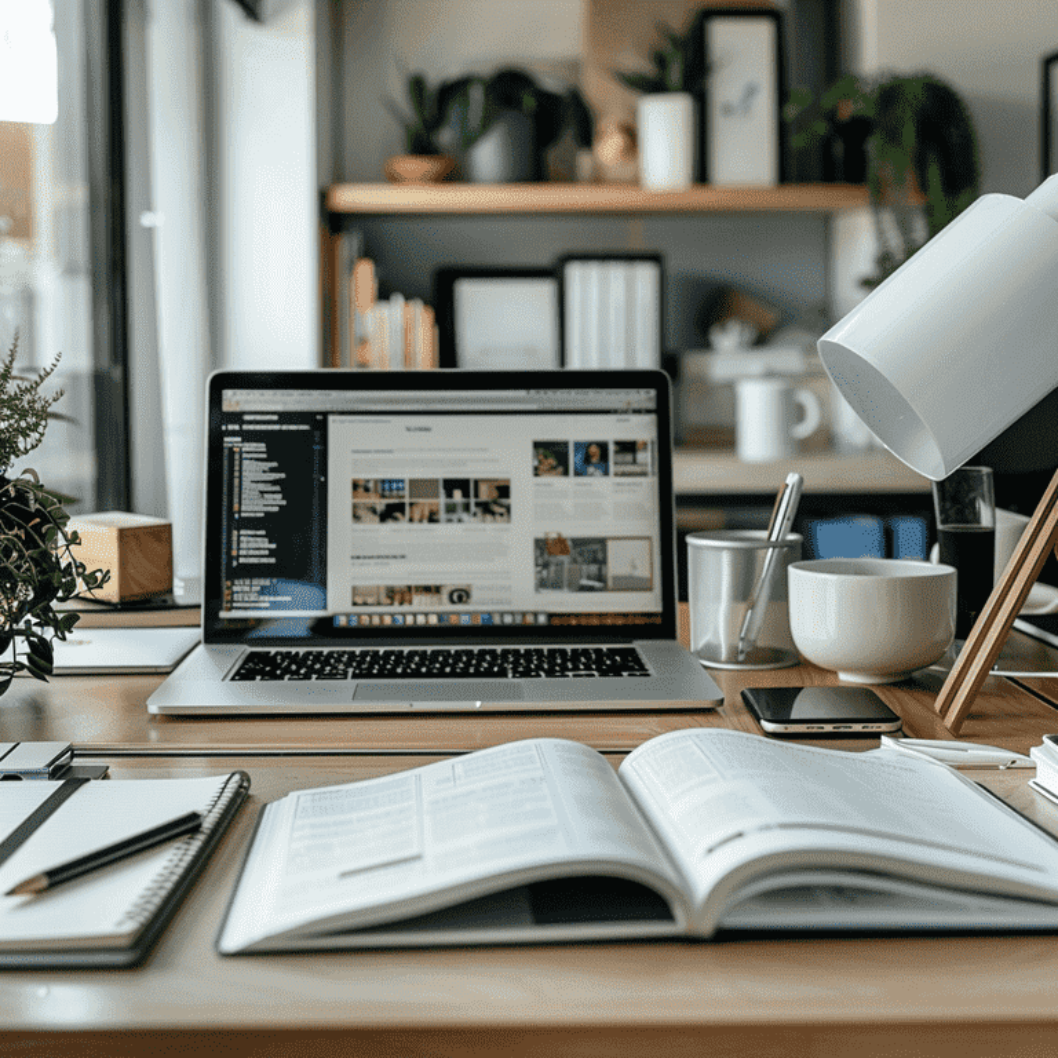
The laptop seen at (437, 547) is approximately 32.6cm in width.
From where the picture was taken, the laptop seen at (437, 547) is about 120.9cm away.
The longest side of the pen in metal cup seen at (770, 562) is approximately 13.3cm.
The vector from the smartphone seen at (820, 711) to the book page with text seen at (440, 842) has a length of 30.9cm.
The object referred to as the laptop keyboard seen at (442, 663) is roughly 26.9cm long.
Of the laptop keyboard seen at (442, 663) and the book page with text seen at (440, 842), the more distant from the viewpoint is the laptop keyboard.
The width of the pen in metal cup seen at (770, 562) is 0.9cm.
